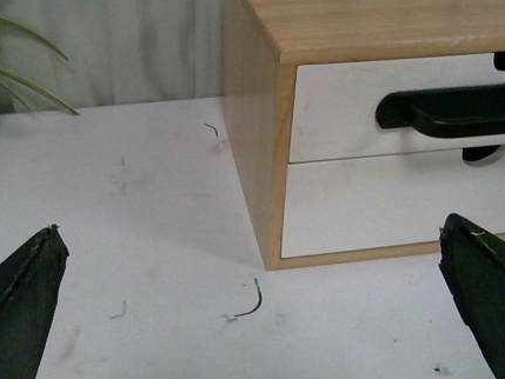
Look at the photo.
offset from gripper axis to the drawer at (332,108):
3 inches right, 3 inches down
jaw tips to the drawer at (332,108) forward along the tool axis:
8 inches
